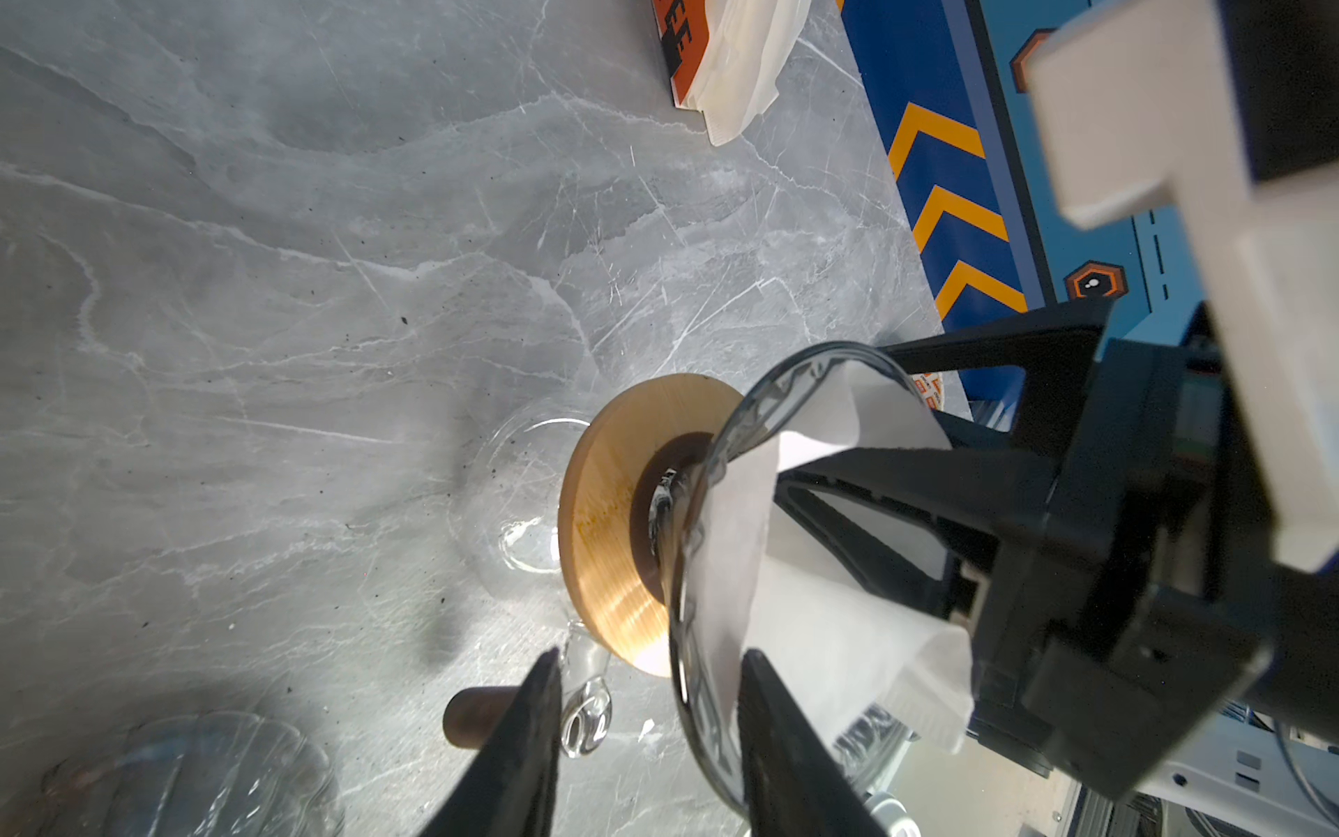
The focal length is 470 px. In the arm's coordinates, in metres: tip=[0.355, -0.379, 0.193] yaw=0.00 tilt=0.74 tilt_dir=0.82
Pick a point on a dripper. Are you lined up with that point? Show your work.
Dripper: at (609, 522)
Going straight down, the gripper lands at: (467, 532)
Error right in the image ≈ 0.019 m
Error up in the image ≈ 0.020 m
Image right, in the arm's axes = (cos(yaw), sin(yaw)) = (cos(0.00), sin(0.00)) = (1.000, 0.000)
Image up, in the arm's axes = (-sin(yaw), cos(yaw)) = (0.000, 1.000)
Move = error right · image right + error up · image up = 0.019 · (1.000, 0.000) + 0.020 · (0.000, 1.000) = (0.019, 0.020) m
Target = tip + move = (0.355, -0.379) + (0.019, 0.020) = (0.374, -0.359) m
Distance to move = √(0.019² + 0.020²) = 0.028 m
Lined up (within 0.02 m)? 0.028 ≥ 0.02, so no
